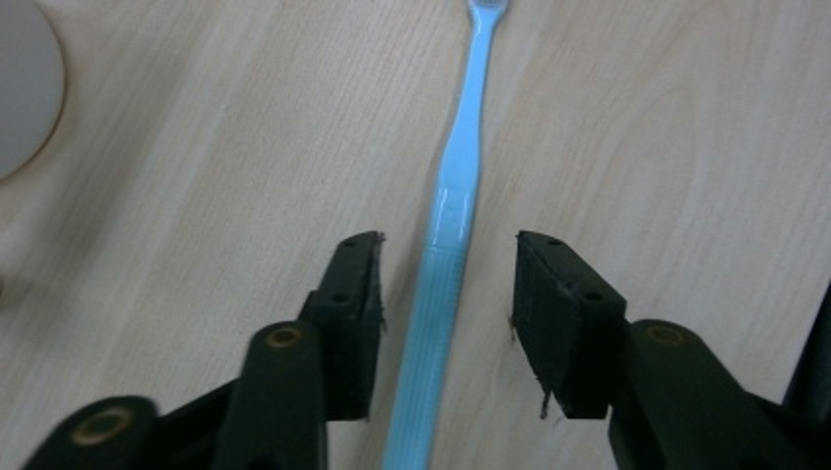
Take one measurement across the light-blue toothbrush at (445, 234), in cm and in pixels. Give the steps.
True span ~ 1.3 cm
Endpoints: (425, 231), (470, 239)
Span in the image = sqrt((470 - 425)**2 + (239 - 231)**2) = 46 px
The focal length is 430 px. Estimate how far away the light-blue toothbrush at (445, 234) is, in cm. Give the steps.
Distance = focal length * true span / span in the image = 430 * 1.3 / 46 = 12.2 cm
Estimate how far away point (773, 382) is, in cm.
12.7
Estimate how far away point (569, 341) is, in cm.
7.2
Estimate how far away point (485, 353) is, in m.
0.128
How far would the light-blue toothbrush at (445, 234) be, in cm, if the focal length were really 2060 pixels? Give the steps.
Distance = focal length * true span / span in the image = 2060 * 1.3 / 46 = 58.2 cm
